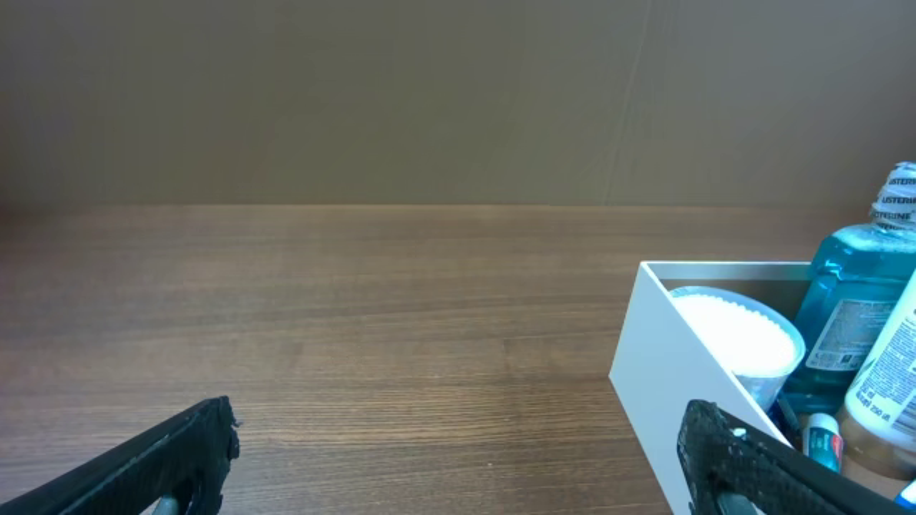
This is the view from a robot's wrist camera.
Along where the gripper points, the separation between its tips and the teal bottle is 17 cm.
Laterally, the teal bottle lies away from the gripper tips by 24 cm right.
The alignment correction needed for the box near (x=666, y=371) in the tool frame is 12 cm right and 10 cm down.
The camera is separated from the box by 27 cm.
